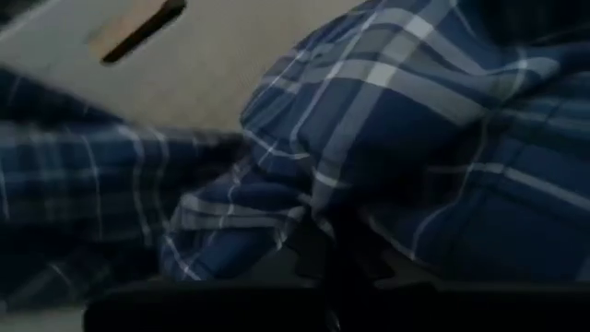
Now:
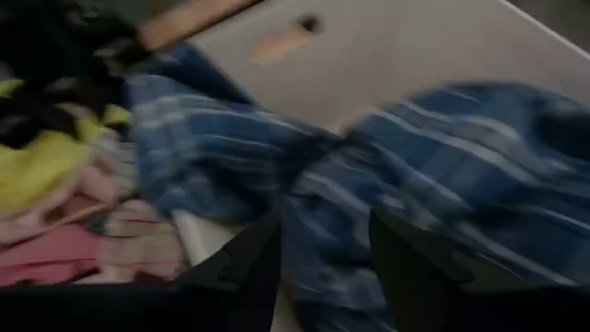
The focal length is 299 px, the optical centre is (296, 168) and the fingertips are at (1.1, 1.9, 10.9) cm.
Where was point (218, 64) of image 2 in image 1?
[31, 73]
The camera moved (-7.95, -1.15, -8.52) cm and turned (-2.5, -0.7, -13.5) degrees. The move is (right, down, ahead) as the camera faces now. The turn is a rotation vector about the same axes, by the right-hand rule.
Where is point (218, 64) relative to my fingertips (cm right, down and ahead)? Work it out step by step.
Match in image 1: (31, 73)
Lens distortion: small
Without the rotation = (31, 73) rotated by (2.5, 0.7, 13.5) degrees = (64, 0)
Disparity in x = 64 - 218 = -154 px
Pixels from centre = 64 - 296 = -232 px
Depth = (focal length * move right - pixels from centre * move ahead) / disparity = (299 * (-7.95) - (-232) * (-8.52)) / (-154) = (-2377.05 - 1976.64) / (-154) = -4353.69 / (-154) = 28.3 cm
Right of the camera = (x - centre x) * depth / focal length = (218 - 296) * 28.3 / 299 = -7.4 cm
Down from the camera = (y - centre y) * depth / focal length = (64 - 168) * 28.3 / 299 = -9.8 cm
From the fingertips = (right, down, depth) - fingertips = (-7.4, -9.8, 28.3) - (1.1, 1.9, 10.9) = (-8.5, -11.7, 17.4) cm
Is that point where the fingertips would close? no
